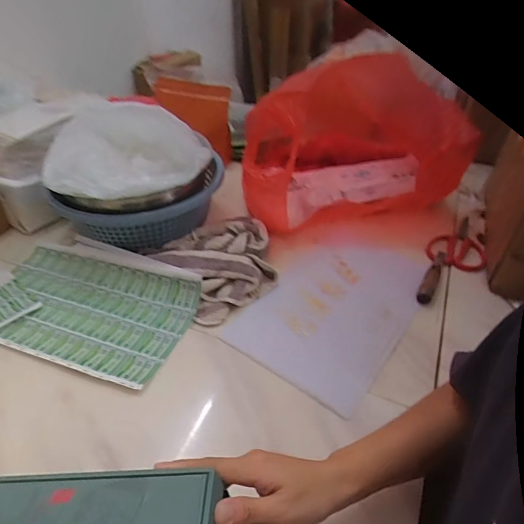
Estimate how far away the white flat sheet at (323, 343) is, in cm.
65.2
